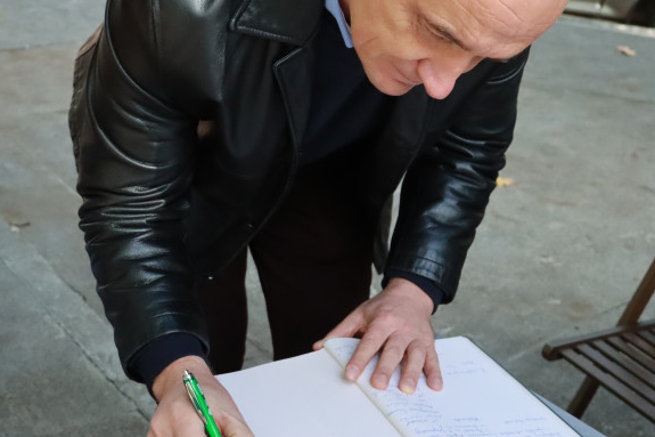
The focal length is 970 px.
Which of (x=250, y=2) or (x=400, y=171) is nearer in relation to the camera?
(x=250, y=2)

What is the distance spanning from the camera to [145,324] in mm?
1530

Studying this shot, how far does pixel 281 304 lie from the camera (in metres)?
2.26

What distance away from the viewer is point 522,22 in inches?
52.0

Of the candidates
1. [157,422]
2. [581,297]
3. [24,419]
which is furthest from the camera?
[581,297]

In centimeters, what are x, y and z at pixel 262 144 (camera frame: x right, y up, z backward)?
(-12, 13, -173)

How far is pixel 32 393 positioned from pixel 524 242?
217 cm

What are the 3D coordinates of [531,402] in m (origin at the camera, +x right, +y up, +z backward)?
(0.31, -0.28, -1.51)

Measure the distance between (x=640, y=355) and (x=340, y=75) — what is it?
4.59 ft

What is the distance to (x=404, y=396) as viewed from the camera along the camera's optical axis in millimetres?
1470

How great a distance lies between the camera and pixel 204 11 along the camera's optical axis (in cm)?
153

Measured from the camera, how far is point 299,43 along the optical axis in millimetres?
1616

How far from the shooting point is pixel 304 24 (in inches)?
63.3

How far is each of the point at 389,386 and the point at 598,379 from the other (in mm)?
1230

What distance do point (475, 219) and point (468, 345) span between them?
1.27 ft

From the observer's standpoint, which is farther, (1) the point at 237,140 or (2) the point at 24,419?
(2) the point at 24,419

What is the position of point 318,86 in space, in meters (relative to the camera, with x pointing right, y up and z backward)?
(-0.02, 0.24, -1.75)

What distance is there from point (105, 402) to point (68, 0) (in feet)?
16.9

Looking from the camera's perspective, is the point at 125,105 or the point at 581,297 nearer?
the point at 125,105

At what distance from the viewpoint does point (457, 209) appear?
6.30 feet

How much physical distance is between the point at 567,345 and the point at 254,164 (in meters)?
1.27

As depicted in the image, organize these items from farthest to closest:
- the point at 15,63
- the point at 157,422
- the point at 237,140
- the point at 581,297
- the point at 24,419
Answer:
the point at 15,63 > the point at 581,297 > the point at 24,419 > the point at 237,140 > the point at 157,422

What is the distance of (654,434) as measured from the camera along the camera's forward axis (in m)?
3.09
